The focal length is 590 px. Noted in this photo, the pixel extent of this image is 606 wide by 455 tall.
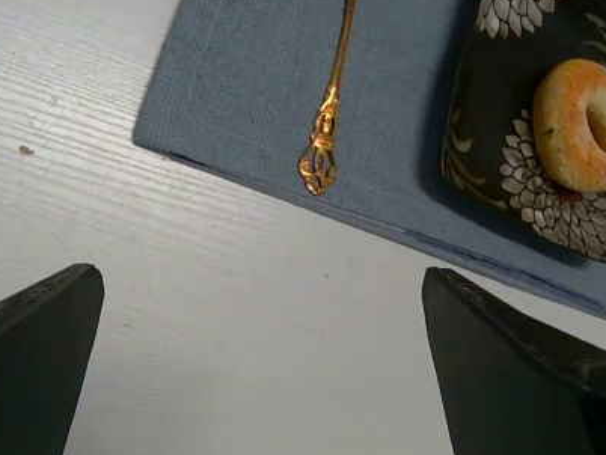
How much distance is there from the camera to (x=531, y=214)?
43.1cm

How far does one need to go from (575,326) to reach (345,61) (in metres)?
0.283

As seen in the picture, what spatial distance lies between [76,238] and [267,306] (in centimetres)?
11.6

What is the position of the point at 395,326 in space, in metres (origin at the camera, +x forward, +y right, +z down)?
(0.395, 0.061, 0.065)

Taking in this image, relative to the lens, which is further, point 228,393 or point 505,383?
point 228,393

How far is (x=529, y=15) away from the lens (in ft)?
1.441

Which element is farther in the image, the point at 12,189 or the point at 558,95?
the point at 558,95

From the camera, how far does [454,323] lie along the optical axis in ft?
0.423

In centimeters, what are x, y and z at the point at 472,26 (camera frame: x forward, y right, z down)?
(40.3, 11.5, -13.7)

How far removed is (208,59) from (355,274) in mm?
160

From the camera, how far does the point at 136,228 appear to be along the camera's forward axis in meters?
0.315

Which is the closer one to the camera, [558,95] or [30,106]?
[30,106]

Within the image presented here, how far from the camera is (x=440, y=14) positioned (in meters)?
0.409

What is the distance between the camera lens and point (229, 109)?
33.8 centimetres

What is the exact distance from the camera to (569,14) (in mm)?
453

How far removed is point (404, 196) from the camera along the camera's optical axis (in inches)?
15.51

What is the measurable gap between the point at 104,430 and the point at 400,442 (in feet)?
0.634

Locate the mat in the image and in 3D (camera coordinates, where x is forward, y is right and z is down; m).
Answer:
(240,88), at (0.341, -0.036, -0.081)
